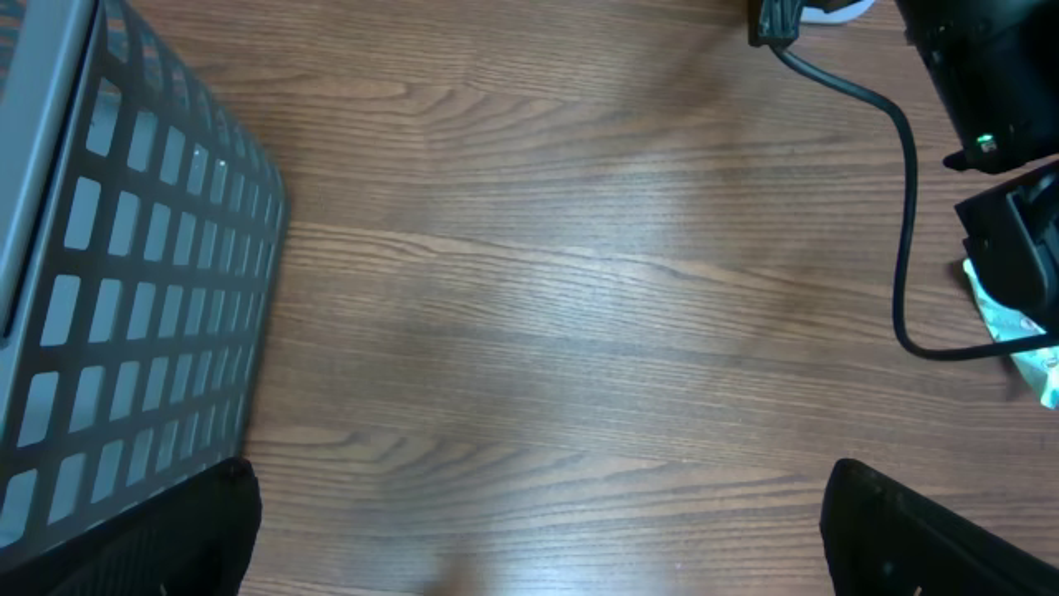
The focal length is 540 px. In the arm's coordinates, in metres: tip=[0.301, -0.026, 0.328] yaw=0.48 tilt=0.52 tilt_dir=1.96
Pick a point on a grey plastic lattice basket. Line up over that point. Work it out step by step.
Grey plastic lattice basket: pixel (144, 199)
Going straight down, the gripper lands at: (506, 368)
Offset right in the image ≈ -0.159 m
Offset up in the image ≈ 0.084 m
Image right, in the arm's axes = (cos(yaw), sin(yaw)) = (cos(0.48), sin(0.48)) = (0.887, 0.462)
Image up, in the arm's axes = (-sin(yaw), cos(yaw)) = (-0.462, 0.887)
Move = offset right × image right + offset up × image up = -0.159 × (0.887, 0.462) + 0.084 × (-0.462, 0.887) = (-0.180, 0.001) m
Target = tip + move = (0.301, -0.026) + (-0.180, 0.001) = (0.121, -0.025) m
Distance to move = √((-0.180)² + 0.001²) = 0.180 m
Already lined up (within 0.02 m)? 0.180 ≥ 0.02, so no
